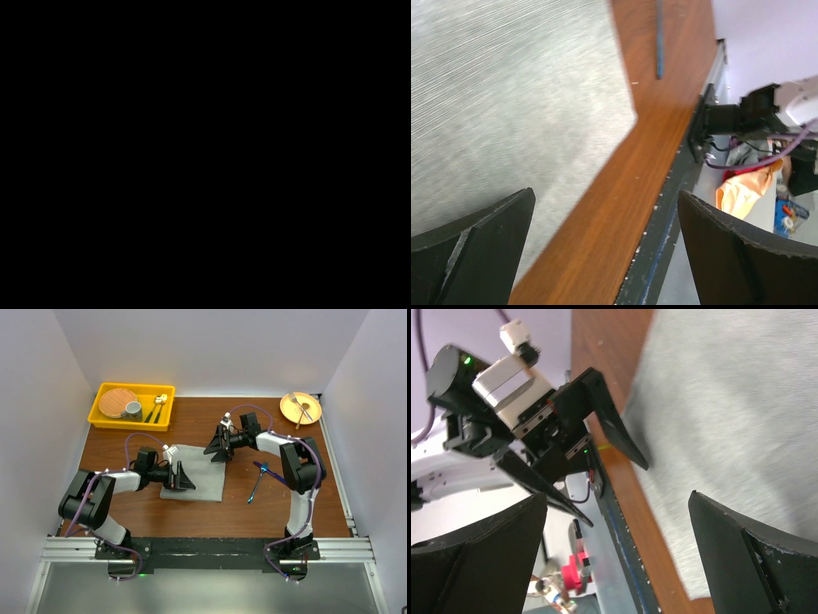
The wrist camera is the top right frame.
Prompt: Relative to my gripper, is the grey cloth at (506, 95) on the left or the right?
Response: left

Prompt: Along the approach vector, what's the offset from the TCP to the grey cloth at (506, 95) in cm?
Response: about 4.5 cm

